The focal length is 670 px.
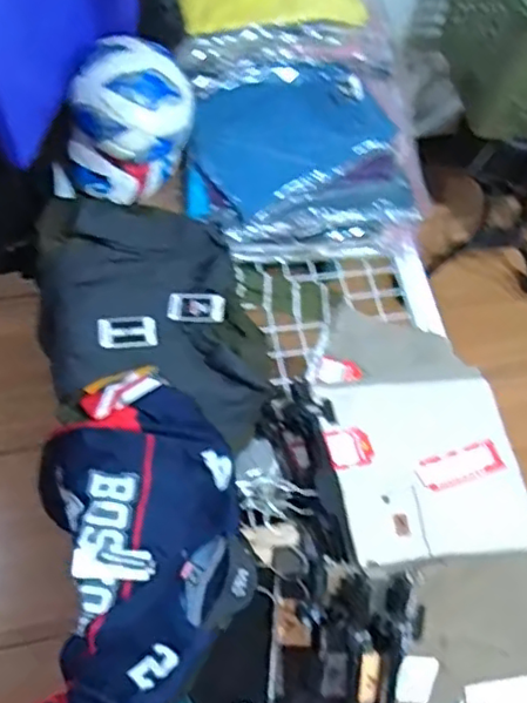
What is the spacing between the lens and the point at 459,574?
83.3 centimetres

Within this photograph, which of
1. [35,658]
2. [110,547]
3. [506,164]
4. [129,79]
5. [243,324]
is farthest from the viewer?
[506,164]

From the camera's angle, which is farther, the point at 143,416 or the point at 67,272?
the point at 67,272

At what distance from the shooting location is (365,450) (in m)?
0.978

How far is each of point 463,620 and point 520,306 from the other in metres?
1.167

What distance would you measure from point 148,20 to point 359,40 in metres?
0.398

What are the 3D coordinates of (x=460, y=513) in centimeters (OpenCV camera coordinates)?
(28.4, 23.4, 98.8)

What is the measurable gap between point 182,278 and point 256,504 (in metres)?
0.407

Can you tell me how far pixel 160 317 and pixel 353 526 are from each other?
1.511ft

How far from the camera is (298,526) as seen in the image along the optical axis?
98.9cm

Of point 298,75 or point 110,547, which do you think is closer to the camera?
point 110,547

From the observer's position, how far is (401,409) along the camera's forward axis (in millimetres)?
1022

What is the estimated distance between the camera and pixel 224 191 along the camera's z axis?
119.0cm

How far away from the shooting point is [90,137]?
45.73 inches

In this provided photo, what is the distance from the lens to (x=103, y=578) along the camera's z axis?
92.4 centimetres

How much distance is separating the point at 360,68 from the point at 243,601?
97.0cm

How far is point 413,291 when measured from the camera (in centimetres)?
123.1

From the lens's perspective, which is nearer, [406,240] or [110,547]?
[110,547]

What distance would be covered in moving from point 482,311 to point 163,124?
3.586 ft

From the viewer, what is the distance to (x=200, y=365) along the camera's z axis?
109.0 cm

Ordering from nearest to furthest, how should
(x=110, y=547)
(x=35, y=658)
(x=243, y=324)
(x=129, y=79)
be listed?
(x=110, y=547) < (x=129, y=79) < (x=243, y=324) < (x=35, y=658)

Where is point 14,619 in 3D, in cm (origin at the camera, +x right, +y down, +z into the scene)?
(-50.2, 54.0, 134.3)

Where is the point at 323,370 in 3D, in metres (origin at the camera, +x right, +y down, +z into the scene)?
(0.102, 0.032, 1.159)
